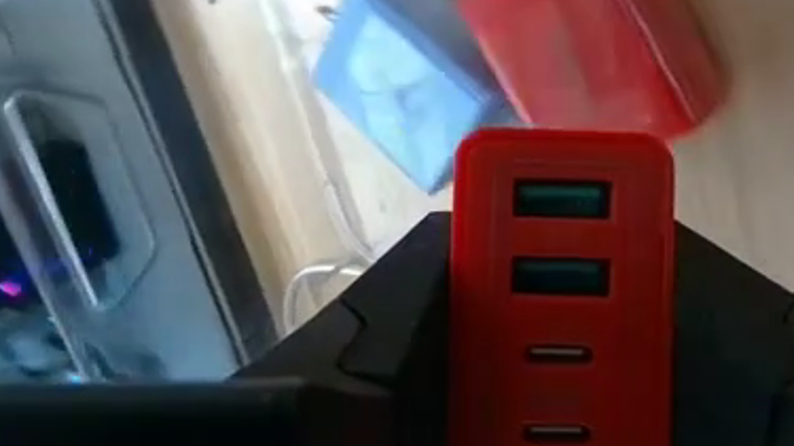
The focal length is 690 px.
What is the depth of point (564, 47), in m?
0.16
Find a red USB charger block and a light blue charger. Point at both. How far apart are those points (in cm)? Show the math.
Red USB charger block: at (566, 311), depth ≈ 8.3 cm
Light blue charger: at (405, 87), depth ≈ 19.4 cm
Offset in the image plane ≈ 4.8 cm
Depth offset = 19.4 − 8.3 = 11.1 cm
Distance = √(offset in the image plane² + depth offset²) = √(4.8² + 11.1²) = 12.1 cm
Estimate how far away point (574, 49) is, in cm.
15.8
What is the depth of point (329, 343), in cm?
6.6
